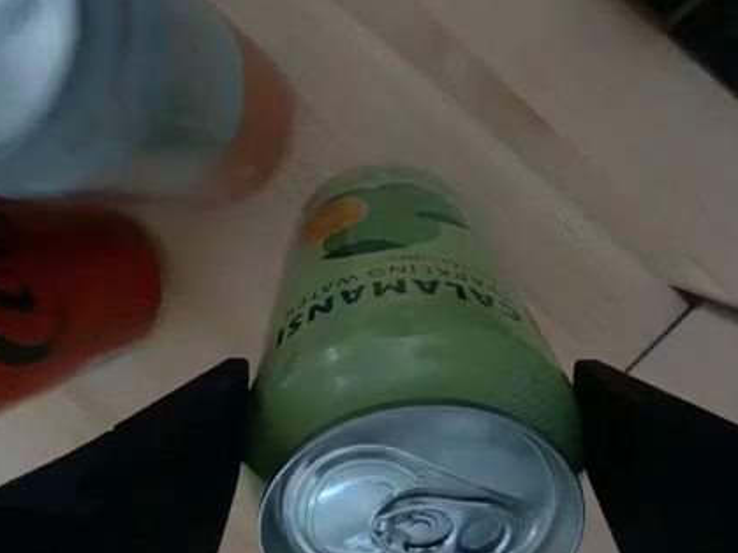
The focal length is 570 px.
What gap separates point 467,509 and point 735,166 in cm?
21.6

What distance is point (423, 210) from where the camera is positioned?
5.62 inches

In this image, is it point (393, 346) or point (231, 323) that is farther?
point (231, 323)

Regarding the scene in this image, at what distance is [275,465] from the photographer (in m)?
0.089

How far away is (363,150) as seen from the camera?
8.50 inches

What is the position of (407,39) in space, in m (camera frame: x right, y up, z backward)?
(0.016, 0.101, -0.247)

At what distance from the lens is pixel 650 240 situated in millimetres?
244

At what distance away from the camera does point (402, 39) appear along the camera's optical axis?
24.7 cm

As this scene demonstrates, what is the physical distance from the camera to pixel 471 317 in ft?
0.323

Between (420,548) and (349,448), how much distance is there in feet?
0.075

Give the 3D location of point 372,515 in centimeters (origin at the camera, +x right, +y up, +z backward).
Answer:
(0.1, -3.9, -9.1)

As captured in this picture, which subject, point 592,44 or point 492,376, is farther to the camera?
point 592,44

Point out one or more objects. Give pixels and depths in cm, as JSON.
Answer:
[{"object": "green canned beverage", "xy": [402, 321], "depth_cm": 9.7}]

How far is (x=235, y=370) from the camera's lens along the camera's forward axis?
0.098 metres

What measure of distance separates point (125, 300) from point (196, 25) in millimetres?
103

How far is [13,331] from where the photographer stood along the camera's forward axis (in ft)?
0.475

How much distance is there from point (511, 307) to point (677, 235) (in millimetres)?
169

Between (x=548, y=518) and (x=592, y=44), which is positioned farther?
(x=592, y=44)
